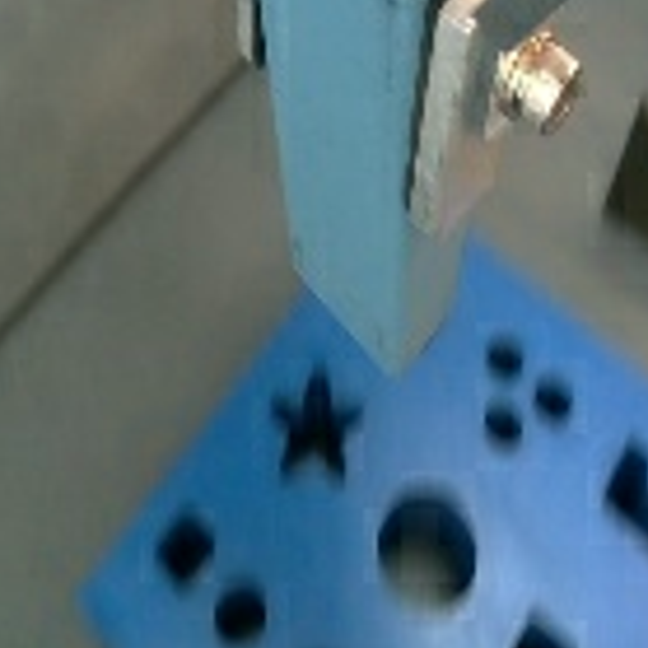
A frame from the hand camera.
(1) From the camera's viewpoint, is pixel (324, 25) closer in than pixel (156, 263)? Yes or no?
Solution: Yes
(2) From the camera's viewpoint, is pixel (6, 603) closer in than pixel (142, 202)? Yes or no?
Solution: Yes
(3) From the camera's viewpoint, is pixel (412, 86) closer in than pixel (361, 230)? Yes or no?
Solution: Yes
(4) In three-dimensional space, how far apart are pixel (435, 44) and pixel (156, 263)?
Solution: 35 cm
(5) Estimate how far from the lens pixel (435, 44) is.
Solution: 12 cm
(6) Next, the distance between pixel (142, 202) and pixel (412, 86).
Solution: 37 cm
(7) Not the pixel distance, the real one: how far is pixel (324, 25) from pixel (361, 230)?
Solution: 4 cm
